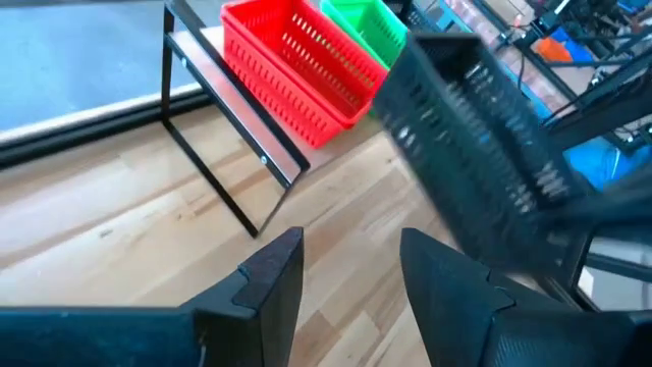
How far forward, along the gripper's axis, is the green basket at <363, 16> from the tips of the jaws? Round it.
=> 42 cm
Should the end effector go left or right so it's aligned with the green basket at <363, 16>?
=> Right
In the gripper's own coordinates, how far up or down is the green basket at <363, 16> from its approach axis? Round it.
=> 12 cm up
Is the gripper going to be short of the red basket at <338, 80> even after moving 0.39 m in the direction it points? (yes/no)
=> No
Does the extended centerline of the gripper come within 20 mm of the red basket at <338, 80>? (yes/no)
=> No
